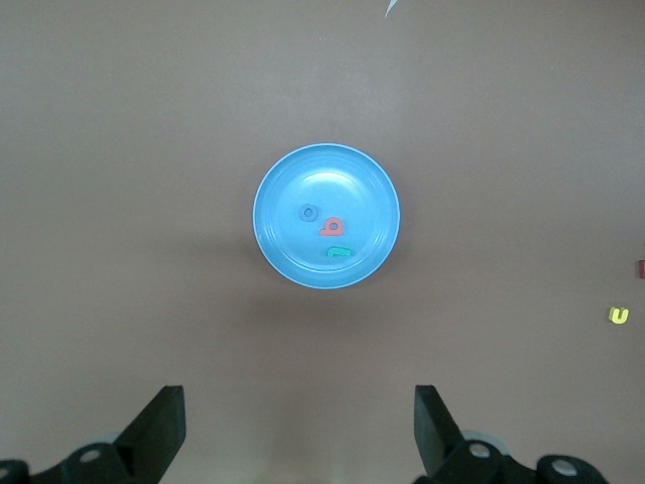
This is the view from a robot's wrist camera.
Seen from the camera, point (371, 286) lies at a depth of 57.3 centimetres.
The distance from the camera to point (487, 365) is 60.4 centimetres.
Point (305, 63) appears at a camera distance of 50.8 centimetres.
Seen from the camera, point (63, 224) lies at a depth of 54.3 centimetres.
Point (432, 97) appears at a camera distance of 52.0 centimetres.
